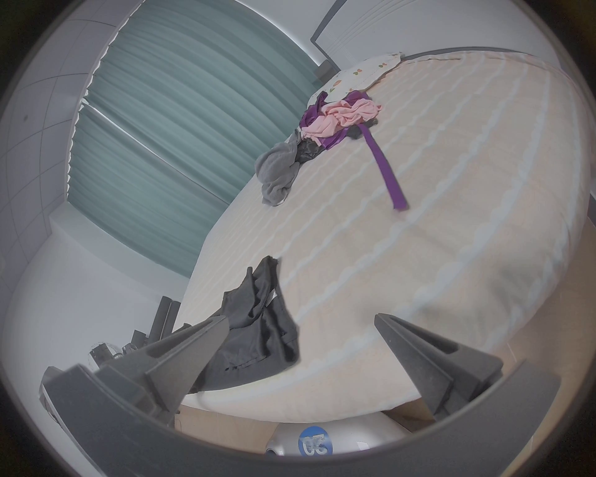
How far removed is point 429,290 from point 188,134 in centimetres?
192.8

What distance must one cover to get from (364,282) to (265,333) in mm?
167

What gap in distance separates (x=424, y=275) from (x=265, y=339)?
8.85 inches

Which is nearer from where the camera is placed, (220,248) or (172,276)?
(220,248)

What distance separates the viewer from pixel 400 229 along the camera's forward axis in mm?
171

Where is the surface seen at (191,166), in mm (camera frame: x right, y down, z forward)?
(-1114, -751, 1411)

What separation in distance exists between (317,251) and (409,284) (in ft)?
0.492

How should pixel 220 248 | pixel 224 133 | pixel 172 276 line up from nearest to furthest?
pixel 220 248 → pixel 224 133 → pixel 172 276

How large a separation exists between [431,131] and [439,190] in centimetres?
14.0

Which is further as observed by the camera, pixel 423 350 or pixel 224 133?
pixel 224 133

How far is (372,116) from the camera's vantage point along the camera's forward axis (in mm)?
334

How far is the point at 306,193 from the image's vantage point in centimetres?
39.0

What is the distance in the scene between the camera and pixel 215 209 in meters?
1.787

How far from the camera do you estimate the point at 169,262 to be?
2139 millimetres

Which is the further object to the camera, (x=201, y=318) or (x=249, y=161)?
(x=249, y=161)

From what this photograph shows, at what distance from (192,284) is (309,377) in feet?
3.495

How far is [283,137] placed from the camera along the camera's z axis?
1.439m

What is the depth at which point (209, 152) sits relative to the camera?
137.9 cm

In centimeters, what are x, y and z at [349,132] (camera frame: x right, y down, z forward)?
(13.4, -27.2, 35.7)

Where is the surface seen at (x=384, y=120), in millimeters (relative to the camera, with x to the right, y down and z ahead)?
(208, -284, 305)

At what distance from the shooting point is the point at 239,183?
1.652 metres

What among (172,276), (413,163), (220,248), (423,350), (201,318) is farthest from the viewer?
(172,276)

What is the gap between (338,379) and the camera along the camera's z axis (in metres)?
0.133
